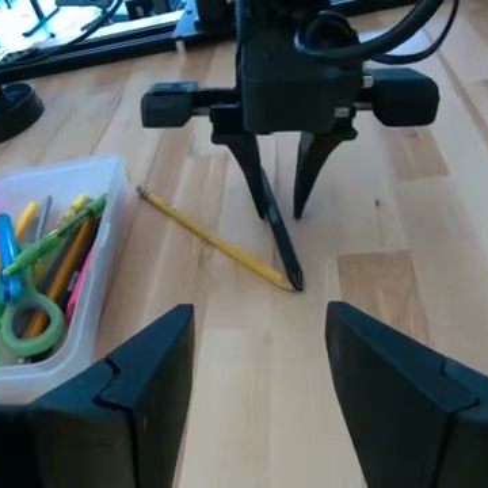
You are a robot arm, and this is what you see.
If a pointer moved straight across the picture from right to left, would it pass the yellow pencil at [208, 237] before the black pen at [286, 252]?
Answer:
no
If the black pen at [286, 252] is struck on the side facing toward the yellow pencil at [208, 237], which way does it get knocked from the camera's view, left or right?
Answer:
right
